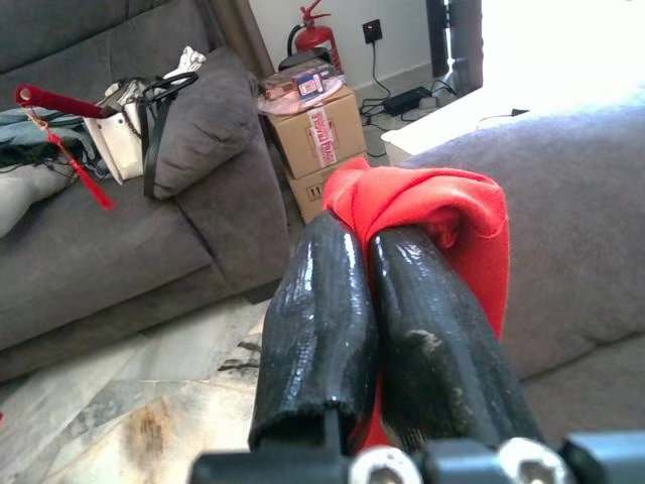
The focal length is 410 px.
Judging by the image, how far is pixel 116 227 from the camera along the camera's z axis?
2.894ft

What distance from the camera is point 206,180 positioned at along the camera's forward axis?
0.86m

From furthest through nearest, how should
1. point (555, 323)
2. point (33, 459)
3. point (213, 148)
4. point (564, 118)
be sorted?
point (33, 459)
point (213, 148)
point (564, 118)
point (555, 323)

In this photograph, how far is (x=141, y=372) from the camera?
106.3cm

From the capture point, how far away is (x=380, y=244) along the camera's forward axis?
69mm

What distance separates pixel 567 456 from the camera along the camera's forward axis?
0.178 feet

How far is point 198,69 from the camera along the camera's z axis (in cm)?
106.0

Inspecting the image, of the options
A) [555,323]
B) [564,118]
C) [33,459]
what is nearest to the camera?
[555,323]

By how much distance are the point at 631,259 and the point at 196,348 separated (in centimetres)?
97.7

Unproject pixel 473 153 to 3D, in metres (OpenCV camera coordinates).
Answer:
(0.160, -0.084, 0.430)

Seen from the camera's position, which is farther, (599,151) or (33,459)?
(33,459)

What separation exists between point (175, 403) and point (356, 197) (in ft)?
3.42

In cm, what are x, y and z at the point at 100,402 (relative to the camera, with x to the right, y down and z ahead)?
(-56.6, 43.5, 103.3)

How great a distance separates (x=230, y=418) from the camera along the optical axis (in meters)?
0.90

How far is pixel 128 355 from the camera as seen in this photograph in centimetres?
112.1

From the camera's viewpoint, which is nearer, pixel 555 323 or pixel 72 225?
pixel 555 323

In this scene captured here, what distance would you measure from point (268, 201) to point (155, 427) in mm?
584

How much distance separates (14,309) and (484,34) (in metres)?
1.27

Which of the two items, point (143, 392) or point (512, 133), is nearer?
point (512, 133)

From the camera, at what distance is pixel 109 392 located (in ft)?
3.44

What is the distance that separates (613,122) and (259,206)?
2.202 feet

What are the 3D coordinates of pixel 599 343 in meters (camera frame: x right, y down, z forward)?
(0.248, 0.099, 0.362)

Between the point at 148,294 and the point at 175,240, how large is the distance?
0.652 ft
